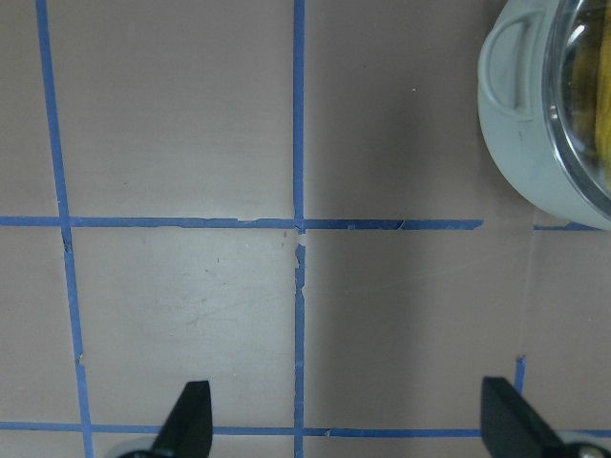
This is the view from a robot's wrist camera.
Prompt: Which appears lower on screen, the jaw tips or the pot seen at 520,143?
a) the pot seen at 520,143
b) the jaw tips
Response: b

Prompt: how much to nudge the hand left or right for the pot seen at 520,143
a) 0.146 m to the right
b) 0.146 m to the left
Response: a

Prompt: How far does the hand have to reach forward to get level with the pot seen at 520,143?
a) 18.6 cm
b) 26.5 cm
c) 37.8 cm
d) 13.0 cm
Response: a

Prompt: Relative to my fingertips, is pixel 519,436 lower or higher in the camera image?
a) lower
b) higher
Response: a

